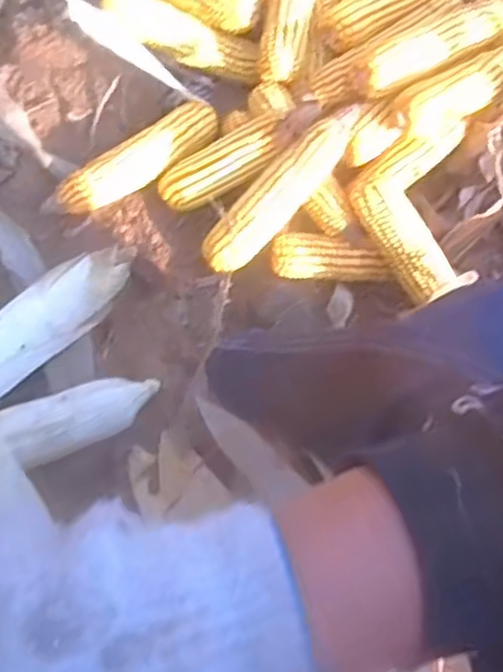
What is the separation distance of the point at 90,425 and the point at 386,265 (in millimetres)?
365

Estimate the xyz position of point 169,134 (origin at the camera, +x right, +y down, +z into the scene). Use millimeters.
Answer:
(-93, -230, 776)

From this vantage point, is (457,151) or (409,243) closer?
(409,243)

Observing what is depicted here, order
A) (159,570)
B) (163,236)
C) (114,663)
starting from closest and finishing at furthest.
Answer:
1. (114,663)
2. (159,570)
3. (163,236)

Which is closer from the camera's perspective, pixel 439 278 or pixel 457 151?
pixel 439 278

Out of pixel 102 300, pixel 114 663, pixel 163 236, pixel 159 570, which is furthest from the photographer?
pixel 163 236

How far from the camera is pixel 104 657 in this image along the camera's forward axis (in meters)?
0.180

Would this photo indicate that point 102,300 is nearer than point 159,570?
No

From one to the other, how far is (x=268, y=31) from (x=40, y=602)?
2.404 feet

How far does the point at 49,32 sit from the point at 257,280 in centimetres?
38.9

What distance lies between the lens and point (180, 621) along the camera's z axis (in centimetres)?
18.8

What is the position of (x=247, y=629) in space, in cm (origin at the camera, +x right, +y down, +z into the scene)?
(-0.1, 7.9, 19.0)

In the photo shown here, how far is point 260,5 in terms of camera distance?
0.807 meters

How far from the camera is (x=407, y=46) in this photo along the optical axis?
714mm

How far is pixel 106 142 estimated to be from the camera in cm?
79.5

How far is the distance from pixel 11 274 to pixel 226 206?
0.245m

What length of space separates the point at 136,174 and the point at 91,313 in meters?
0.166

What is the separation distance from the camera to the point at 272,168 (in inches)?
29.01

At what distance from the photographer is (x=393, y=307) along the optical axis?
2.757ft

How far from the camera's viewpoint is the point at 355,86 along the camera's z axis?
0.762 metres

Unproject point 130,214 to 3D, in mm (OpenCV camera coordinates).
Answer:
(-140, -142, 792)

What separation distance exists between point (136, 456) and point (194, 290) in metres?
0.212

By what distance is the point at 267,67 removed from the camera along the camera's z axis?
79.4 cm
